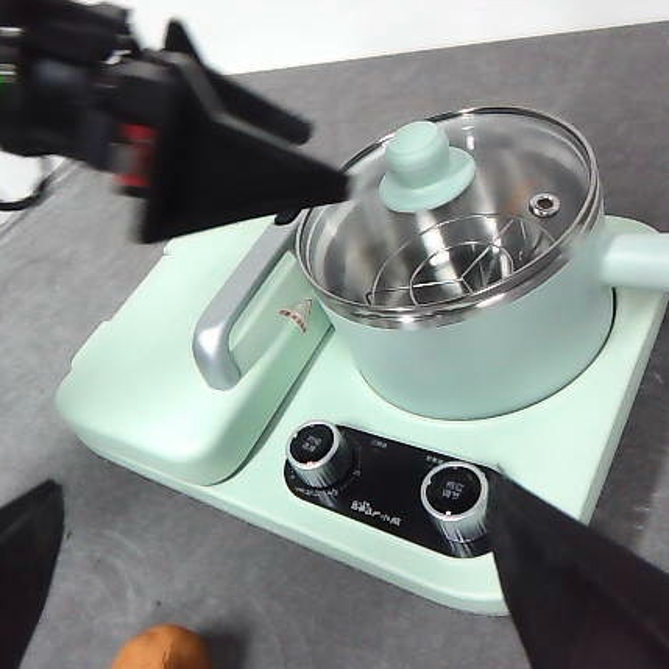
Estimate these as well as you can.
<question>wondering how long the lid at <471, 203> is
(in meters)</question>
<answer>0.152 metres</answer>
